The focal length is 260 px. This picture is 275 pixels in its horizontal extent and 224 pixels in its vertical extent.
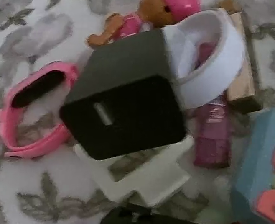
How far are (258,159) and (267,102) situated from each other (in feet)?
0.19

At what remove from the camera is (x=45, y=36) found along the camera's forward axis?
19.4 cm

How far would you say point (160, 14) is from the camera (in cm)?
15.2

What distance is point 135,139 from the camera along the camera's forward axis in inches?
3.84

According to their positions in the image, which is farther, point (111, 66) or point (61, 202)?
point (61, 202)

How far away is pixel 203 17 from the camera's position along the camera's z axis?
0.471ft

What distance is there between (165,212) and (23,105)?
119mm

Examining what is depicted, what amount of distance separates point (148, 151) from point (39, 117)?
0.09m

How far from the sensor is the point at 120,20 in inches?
6.18

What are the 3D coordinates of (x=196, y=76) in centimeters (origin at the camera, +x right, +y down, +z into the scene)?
(2.7, -1.8, 12.0)

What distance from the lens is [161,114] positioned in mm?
89

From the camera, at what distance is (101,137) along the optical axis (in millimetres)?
99

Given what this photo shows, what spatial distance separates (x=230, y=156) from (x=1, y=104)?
163 mm

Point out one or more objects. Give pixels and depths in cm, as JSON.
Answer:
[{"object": "pink wristband", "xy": [36, 109], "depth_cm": 16.8}, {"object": "purple tube", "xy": [214, 135], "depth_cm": 13.7}, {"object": "black block", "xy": [128, 101], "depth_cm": 8.7}, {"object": "pink cap", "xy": [184, 0], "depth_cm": 14.9}]

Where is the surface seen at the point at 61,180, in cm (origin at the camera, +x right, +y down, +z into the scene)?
(-4.7, 4.0, 14.7)

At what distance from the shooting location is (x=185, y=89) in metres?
0.12

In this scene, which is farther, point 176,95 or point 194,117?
point 194,117

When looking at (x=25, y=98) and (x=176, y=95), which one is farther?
(x=25, y=98)
